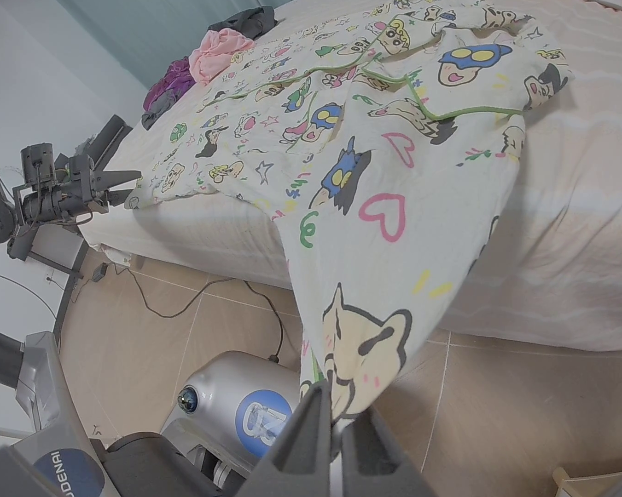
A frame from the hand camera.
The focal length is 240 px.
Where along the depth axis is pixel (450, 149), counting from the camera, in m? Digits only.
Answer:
0.103
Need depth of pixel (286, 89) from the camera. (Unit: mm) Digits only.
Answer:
272
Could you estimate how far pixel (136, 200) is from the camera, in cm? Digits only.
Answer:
37.2
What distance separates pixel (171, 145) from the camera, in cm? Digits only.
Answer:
39.4
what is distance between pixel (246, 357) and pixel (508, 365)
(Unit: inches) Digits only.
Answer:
20.2
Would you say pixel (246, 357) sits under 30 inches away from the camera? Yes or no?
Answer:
Yes.
